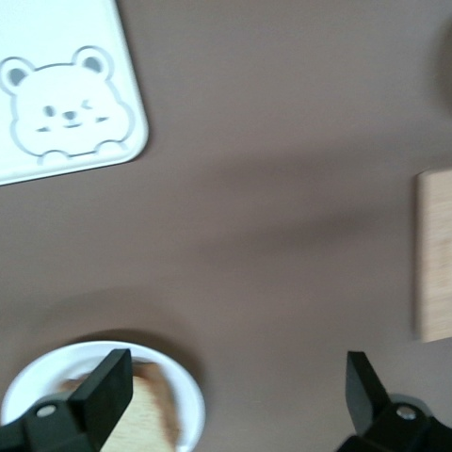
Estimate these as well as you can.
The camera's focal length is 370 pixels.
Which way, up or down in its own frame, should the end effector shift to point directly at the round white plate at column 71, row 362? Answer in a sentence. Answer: It's down.
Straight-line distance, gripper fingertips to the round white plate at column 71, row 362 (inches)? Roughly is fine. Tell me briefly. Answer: Around 14 in, I'd say.
